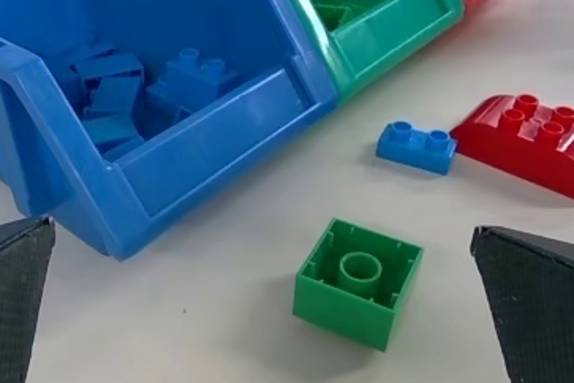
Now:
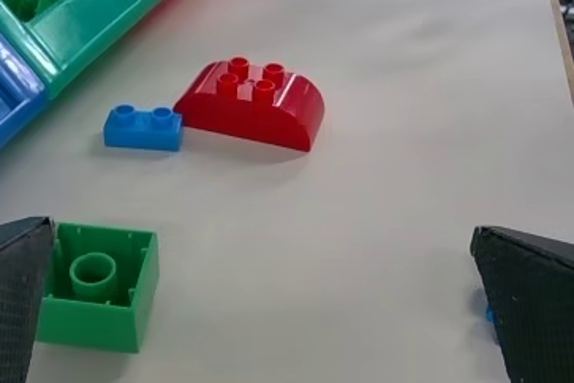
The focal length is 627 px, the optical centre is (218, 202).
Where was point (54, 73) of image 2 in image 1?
[347, 81]
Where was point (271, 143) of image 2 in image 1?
[547, 187]
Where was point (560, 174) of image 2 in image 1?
out of view
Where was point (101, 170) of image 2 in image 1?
[371, 177]
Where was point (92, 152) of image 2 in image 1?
[363, 159]
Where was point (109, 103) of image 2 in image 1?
[388, 116]
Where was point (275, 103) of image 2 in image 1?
[560, 148]
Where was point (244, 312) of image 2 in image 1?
[492, 343]
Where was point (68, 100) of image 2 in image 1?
[352, 107]
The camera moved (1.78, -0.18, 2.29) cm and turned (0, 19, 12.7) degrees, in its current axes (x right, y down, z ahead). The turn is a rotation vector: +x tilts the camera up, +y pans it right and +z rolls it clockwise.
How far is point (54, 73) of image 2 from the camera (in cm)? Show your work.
Match in image 1: (347, 81)
Lens distortion: small
Corrected for the turn = (347, 81) rotated by (0, -19, -12.7) degrees = (109, 79)
Disparity in x = 109 − 54 = 55 px
Pixels from centre = 109 − 218 = -109 px
Depth = (focal length × move right − pixels from centre × move ahead) / disparity = (627 × 1.78 − (-109) × 2.29) / 55 = (1116.06 − (-249.61)) / 55 = 1365.67 / 55 = 24.8 cm
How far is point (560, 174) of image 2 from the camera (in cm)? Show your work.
Match in image 1: out of view, so can't triangulate
Depth ≈ 24.2 cm
